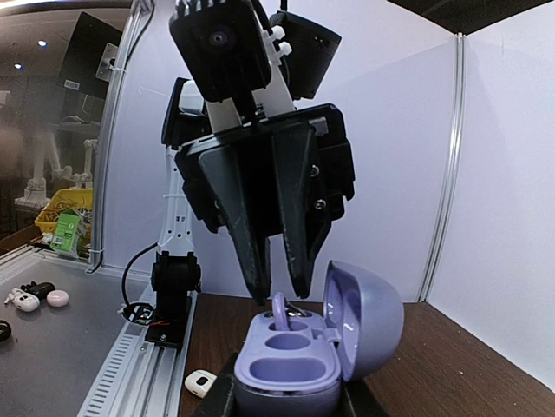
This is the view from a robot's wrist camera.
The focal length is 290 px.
<question>Less than 40 in between the lens and the point at column 503, row 219?</question>
<answer>yes</answer>
<question>which is deeper the point at column 516, row 54 or the point at column 363, row 320</question>
<answer>point at column 516, row 54</answer>
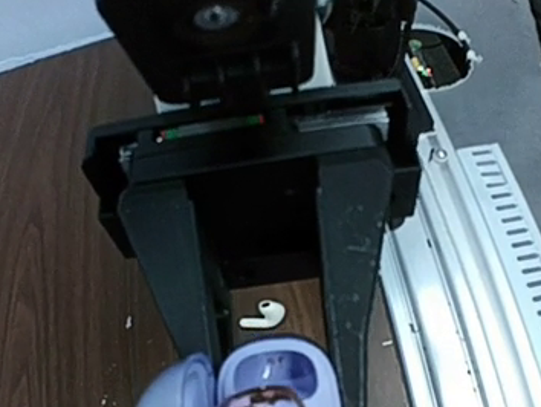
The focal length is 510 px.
<question>Less than 40 in between the lens and the point at column 46, row 25?</question>
<answer>yes</answer>
<question>which is deeper the point at column 421, row 107 or the point at column 167, row 397</question>
<answer>point at column 421, row 107</answer>
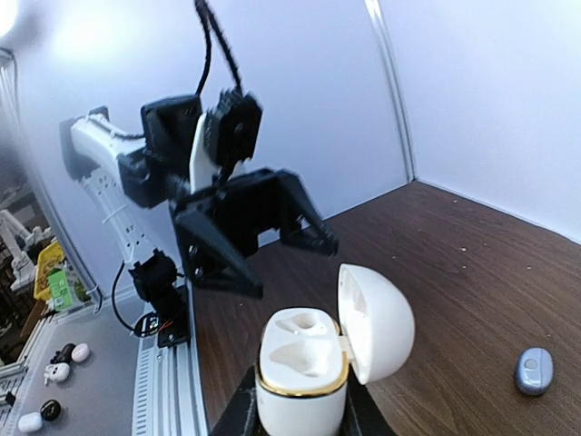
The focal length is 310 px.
<question>Less than 1 in between the lens and the point at column 344, row 425?</question>
<answer>no</answer>
<question>which is deeper the point at column 306, row 318 or the point at column 434, row 381</question>
<answer>point at column 434, row 381</answer>
